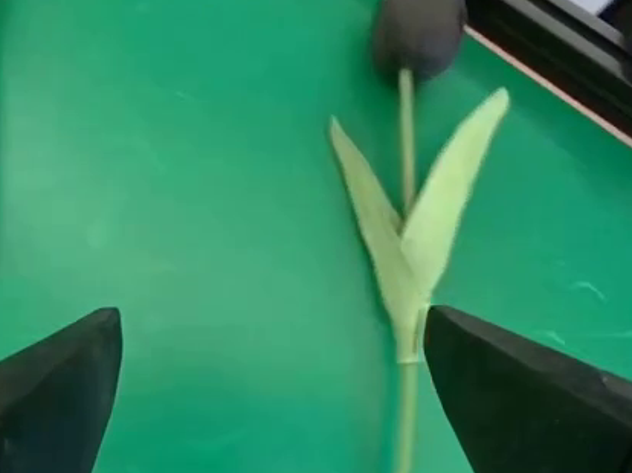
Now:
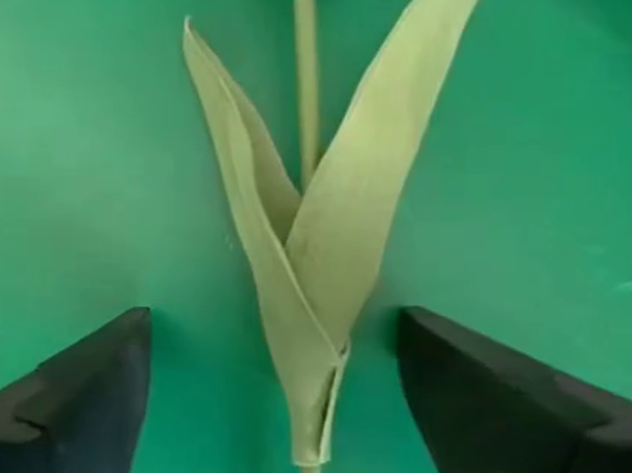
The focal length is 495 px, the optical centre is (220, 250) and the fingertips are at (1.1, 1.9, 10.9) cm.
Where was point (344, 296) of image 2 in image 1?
[430, 268]
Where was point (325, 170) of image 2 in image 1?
[419, 206]
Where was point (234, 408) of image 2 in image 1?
[357, 341]
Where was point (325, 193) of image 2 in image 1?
[419, 219]
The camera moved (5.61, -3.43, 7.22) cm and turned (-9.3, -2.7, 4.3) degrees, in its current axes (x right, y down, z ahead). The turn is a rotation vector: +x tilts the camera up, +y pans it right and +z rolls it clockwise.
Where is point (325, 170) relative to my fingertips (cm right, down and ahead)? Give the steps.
In image 1: (419, 206)
Lens distortion: small
Without the rotation = (419, 206) rotated by (9.3, 2.7, -4.3) degrees = (446, 105)
Disparity in x = 446 - 325 = 121 px
Pixels from centre = 446 - 220 = 226 px
Depth = (focal length * move right - pixels from centre * move ahead) / disparity = (495 * 5.61 - 226 * 7.22) / 121 = (2776.95 - 1631.72) / 121 = 1145.23 / 121 = 9.5 cm
Right of the camera = (x - centre x) * depth / focal length = (325 - 220) * 9.5 / 495 = 2.0 cm
Down from the camera = (y - centre y) * depth / focal length = (170 - 250) * 9.5 / 495 = -1.5 cm
Offset = (right, down, depth) - fingertips = (2.0, -1.5, 9.5) - (1.1, 1.9, 10.9) = (0.9, -3.4, -1.4) cm
Would the fingertips close on that exact spot? no
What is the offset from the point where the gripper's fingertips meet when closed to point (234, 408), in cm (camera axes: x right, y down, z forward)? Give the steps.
In image 1: (357, 341)
Lens distortion: small
Without the rotation = (357, 341) rotated by (9.3, 2.7, -4.3) degrees = (384, 249)
Disparity in y = 249 - 408 = -159 px
Pixels from centre = 249 - 250 = -1 px
Depth = (focal length * move down - pixels from centre * move ahead) / disparity = (495 * (-3.43) - (-1) * 7.22) / (-159) = (-1697.85 - (-7.22)) / (-159) = -1690.63 / (-159) = 10.6 cm
Right of the camera = (x - centre x) * depth / focal length = (234 - 220) * 10.6 / 495 = 0.3 cm
Down from the camera = (y - centre y) * depth / focal length = (408 - 250) * 10.6 / 495 = 3.4 cm
Offset = (right, down, depth) - fingertips = (0.3, 3.4, 10.6) - (1.1, 1.9, 10.9) = (-0.8, 1.5, -0.3) cm
Would the fingertips close on that exact spot? maybe
